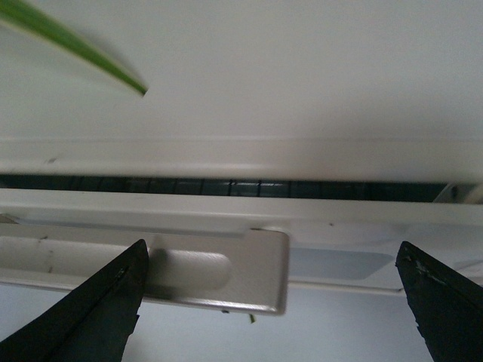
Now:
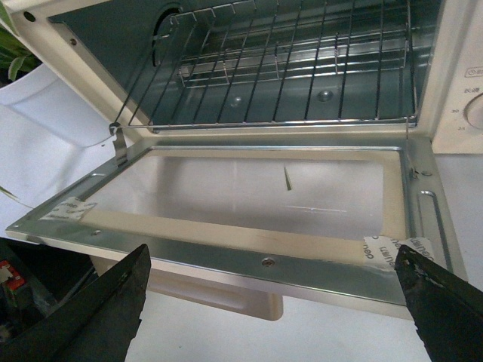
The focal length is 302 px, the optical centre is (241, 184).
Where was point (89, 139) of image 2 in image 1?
out of view
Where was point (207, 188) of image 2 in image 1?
hidden
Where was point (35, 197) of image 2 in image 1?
out of view
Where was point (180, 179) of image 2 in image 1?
hidden
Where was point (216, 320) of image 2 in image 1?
out of view
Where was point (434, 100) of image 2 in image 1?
hidden
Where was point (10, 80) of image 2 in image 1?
out of view
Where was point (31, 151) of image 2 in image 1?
out of view
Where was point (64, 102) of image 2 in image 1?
out of view
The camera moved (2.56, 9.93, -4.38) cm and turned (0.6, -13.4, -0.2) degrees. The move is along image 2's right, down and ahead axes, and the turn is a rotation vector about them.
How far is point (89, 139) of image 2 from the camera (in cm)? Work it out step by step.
Match in image 1: out of view, so can't triangulate
Depth by eye: about 42.0 cm
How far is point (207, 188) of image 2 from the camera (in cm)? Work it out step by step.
Match in image 1: hidden, so can't triangulate
Depth by eye: about 32.2 cm
